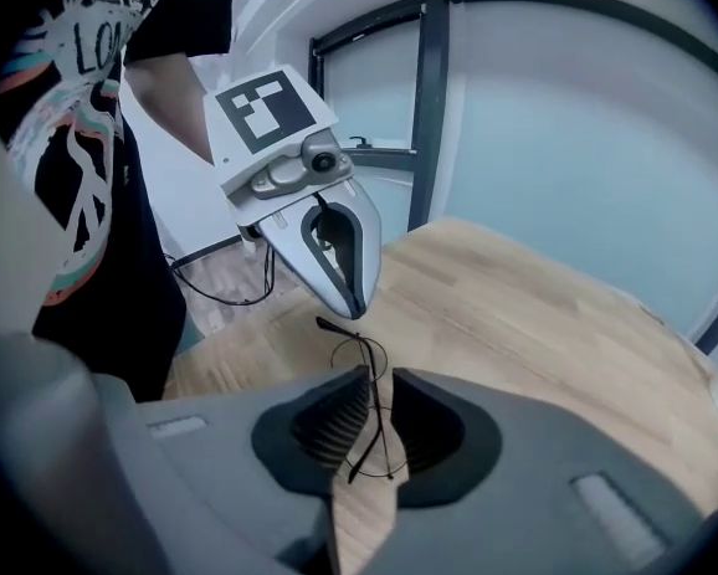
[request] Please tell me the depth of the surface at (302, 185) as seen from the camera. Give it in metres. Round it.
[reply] 0.13 m.
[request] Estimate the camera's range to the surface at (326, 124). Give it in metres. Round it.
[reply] 0.11 m.
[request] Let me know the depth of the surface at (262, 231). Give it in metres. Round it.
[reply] 0.13 m.
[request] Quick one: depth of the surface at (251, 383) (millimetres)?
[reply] 192 mm.
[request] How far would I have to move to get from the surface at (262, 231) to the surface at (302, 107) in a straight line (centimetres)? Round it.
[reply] 10 cm.
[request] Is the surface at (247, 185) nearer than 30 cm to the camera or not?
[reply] Yep.
